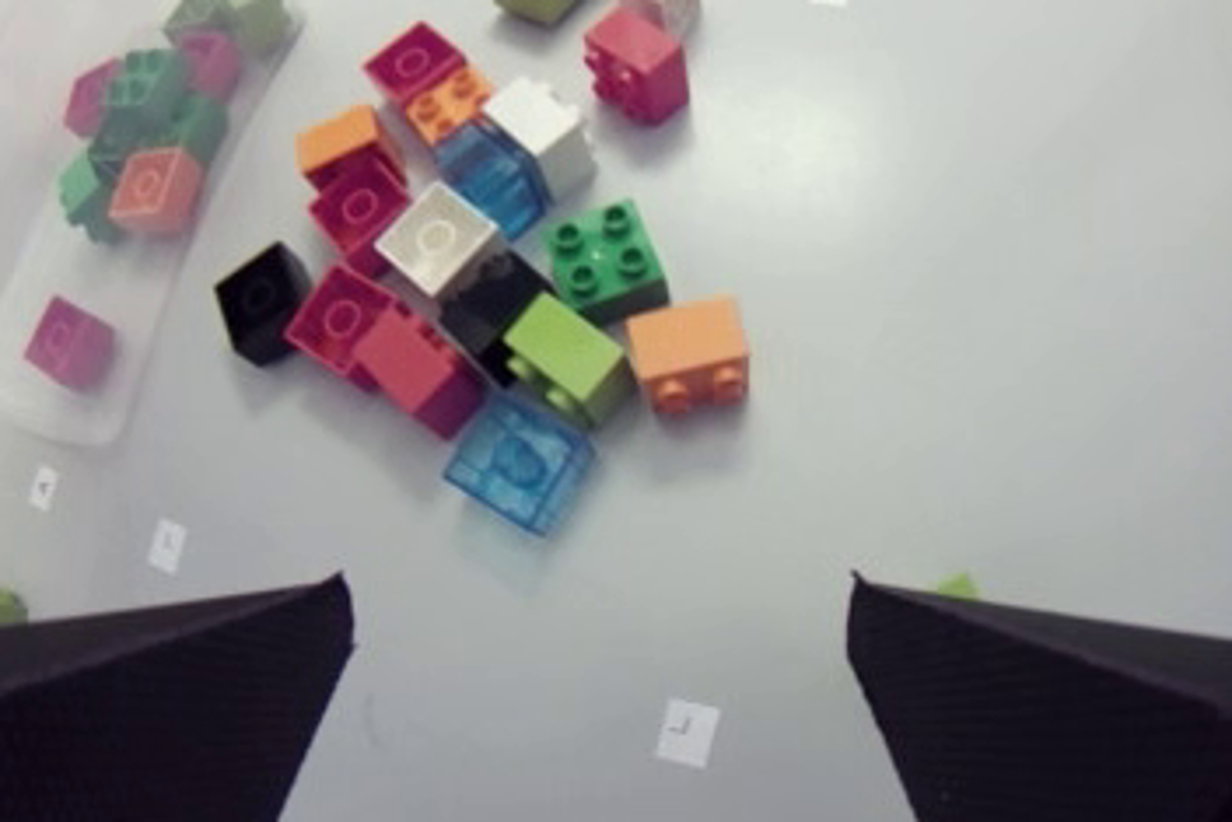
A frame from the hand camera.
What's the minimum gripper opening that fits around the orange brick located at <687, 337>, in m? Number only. 0.031
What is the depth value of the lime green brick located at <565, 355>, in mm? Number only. 225
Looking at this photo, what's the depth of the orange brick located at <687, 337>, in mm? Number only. 219
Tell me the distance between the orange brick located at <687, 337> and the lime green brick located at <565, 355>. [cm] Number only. 3.5
